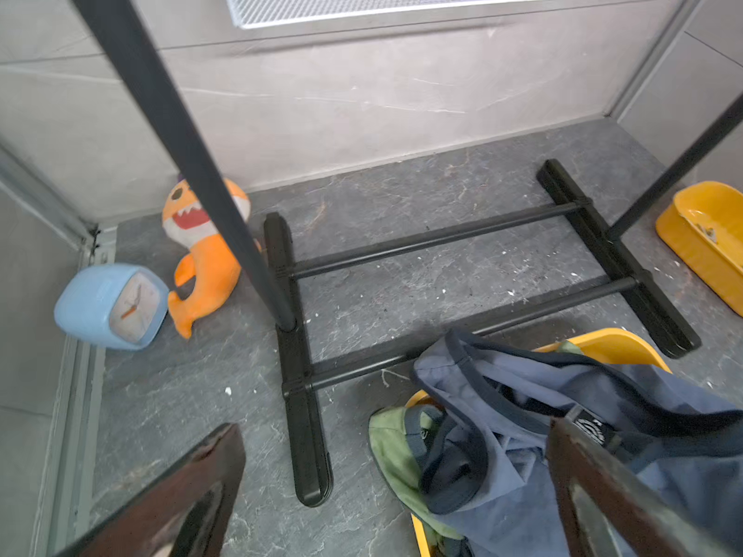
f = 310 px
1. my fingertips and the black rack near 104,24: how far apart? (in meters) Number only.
0.204
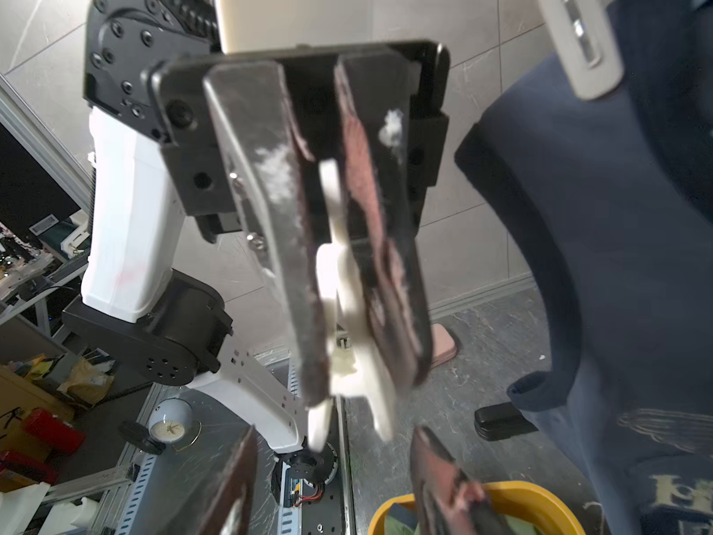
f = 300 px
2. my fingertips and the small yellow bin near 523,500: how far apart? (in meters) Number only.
0.412
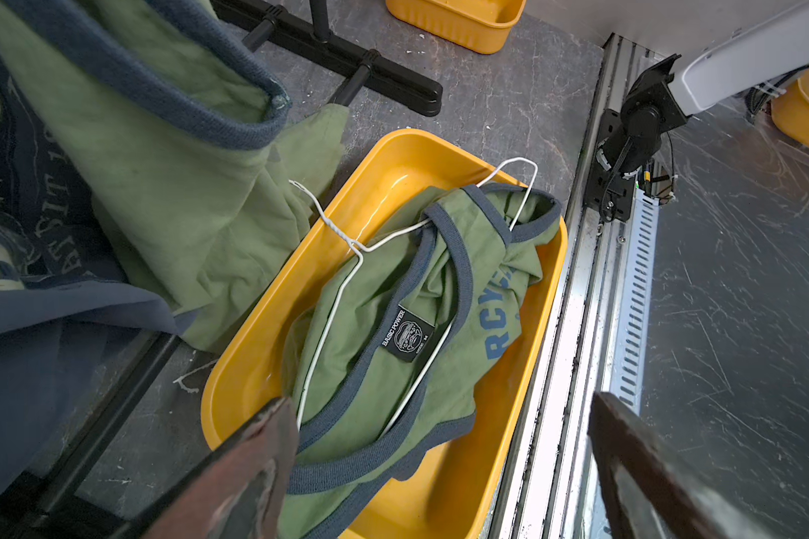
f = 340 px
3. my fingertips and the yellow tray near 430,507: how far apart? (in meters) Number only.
0.293
